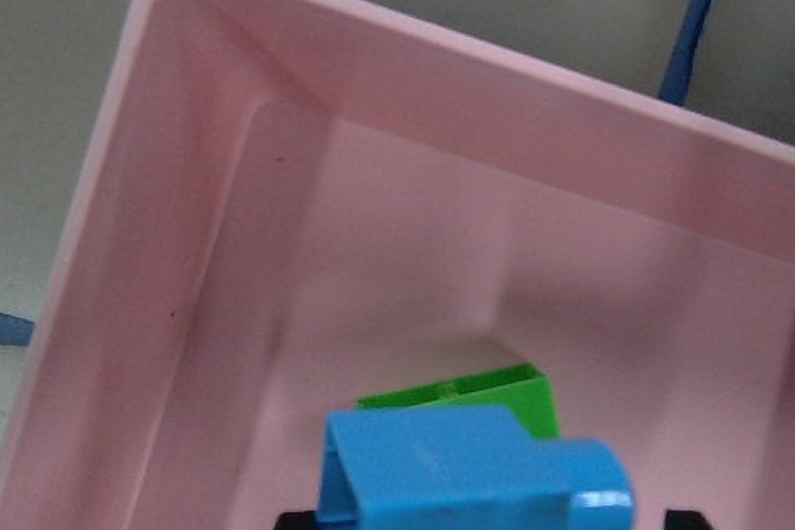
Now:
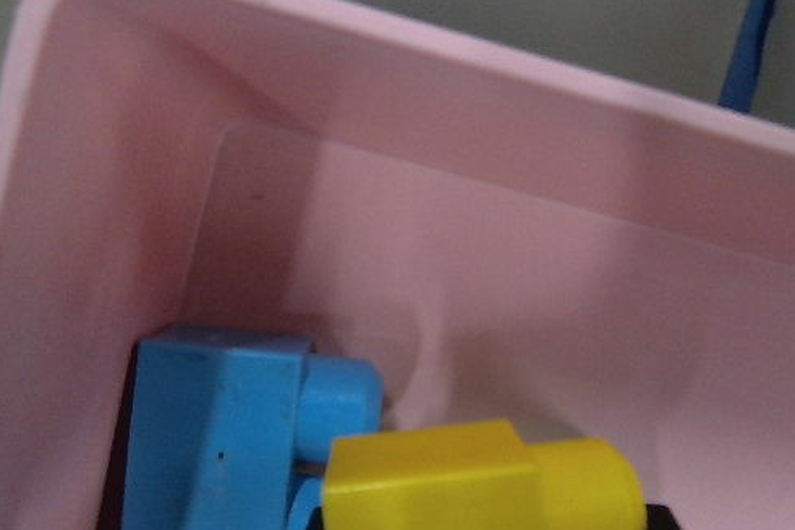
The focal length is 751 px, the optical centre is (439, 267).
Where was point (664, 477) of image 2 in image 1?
[602, 406]
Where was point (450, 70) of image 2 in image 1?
[427, 51]
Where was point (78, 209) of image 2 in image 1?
[158, 143]
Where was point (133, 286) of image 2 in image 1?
[184, 216]
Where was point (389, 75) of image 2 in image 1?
[385, 55]
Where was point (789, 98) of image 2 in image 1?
[714, 100]
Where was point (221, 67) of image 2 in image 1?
[261, 49]
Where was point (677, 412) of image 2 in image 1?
[614, 353]
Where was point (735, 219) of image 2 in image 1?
[654, 187]
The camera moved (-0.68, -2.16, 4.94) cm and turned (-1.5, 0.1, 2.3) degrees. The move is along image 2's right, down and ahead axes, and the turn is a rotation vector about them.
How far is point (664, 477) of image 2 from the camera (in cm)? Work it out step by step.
Same point in image 1: (602, 406)
Lens distortion: small
With the camera's turn undone = (602, 406) rotated by (1.5, -0.1, -2.3) degrees = (605, 379)
Shift in y = 379 - 477 = -98 px
Pixels from centre = 379 - 267 = 112 px
Depth = (focal length * move down - pixels from centre * move ahead) / shift = (751 * (-2.16) - 112 * 4.94) / (-98) = (-1622.16 - 553.28) / (-98) = -2175.44 / (-98) = 22.2 cm
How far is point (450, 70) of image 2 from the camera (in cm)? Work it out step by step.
Same point in image 1: (427, 51)
Lens distortion: small
With the camera's turn undone = (427, 51) rotated by (1.5, -0.1, -2.3) degrees = (416, 30)
Shift in y = 30 - 70 = -40 px
Pixels from centre = 30 - 267 = -237 px
Depth = (focal length * move down - pixels from centre * move ahead) / shift = (751 * (-2.16) - (-237) * 4.94) / (-40) = (-1622.16 - (-1170.78)) / (-40) = -451.38 / (-40) = 11.3 cm
